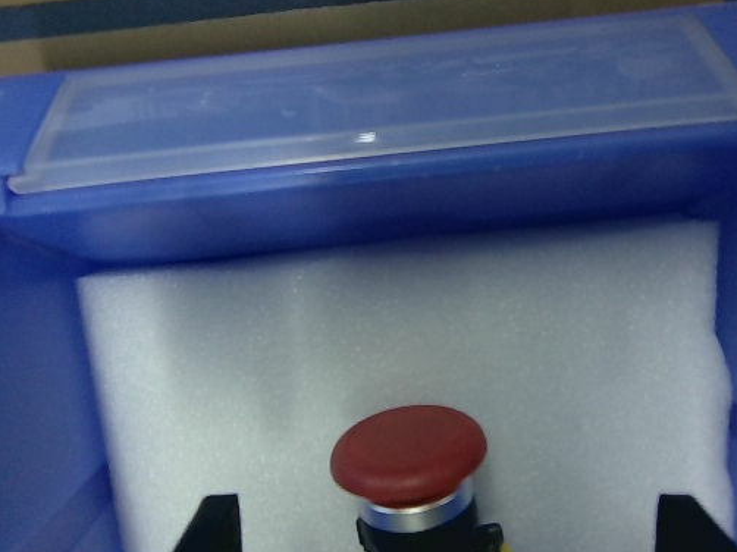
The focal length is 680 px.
To head to the blue bin at (723, 113), should the red-capped button move down or up in the image? Answer in JSON. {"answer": "up"}
Which horizontal direction in the frame leads the red-capped button to the blue bin at (723, 113)? Answer in JSON. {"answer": "right"}
Check this for me: is the red-capped button wider than 70 mm? Answer in JSON. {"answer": false}
